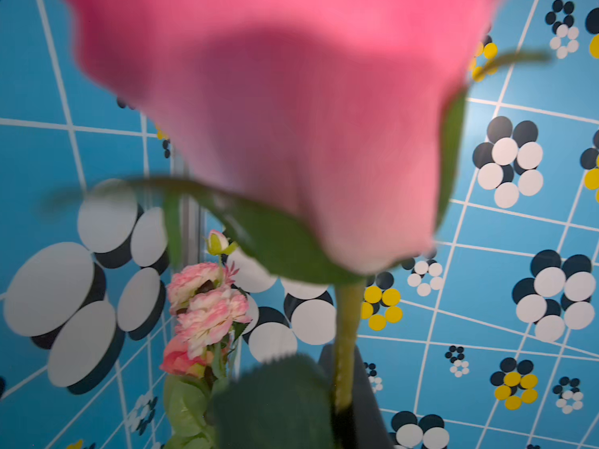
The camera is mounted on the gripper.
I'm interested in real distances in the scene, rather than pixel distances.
How far are point (526, 412) and point (32, 214) from each other? -> 82.8 cm.
Seen from the camera, which is farther off, point (526, 412) or point (32, 214)? -> Point (526, 412).
For my depth test, please say which of point (347, 343) and point (397, 373) is the farther object. -> Point (397, 373).
Can you tell me whether point (440, 392) or point (538, 307) is closer to the camera? -> Point (538, 307).
What distance is point (318, 337) from the camera at? -> 52.9 cm.
